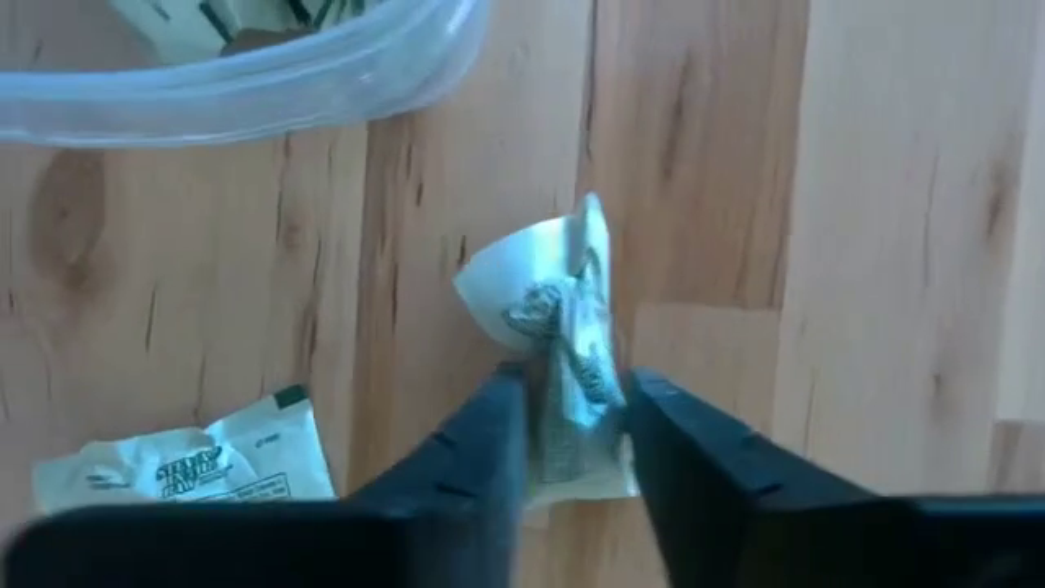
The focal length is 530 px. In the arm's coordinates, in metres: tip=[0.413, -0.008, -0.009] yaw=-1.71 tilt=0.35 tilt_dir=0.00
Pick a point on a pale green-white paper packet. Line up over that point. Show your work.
Pale green-white paper packet: pixel (531, 283)
Going straight down, the gripper lands at: (580, 385)
Error right in the picture ≈ -0.009 m
Error up in the picture ≈ 0.021 m
Picture right, in the arm's axes = (cos(yaw), sin(yaw)) = (cos(-1.71), sin(-1.71)) = (-0.139, -0.990)
Picture up, in the arm's axes = (-sin(yaw), cos(yaw)) = (0.990, -0.139)
Move = error right × picture right + error up × picture up = -0.009 × (-0.139, -0.990) + 0.021 × (0.990, -0.139) = (0.022, 0.006) m
Target = tip + move = (0.413, -0.008) + (0.022, 0.006) = (0.435, -0.002) m
Length of the move = √(0.022² + 0.006²) = 0.023 m
Lined up before the move (within 0.02 m)? 0.023 ≥ 0.02, so no
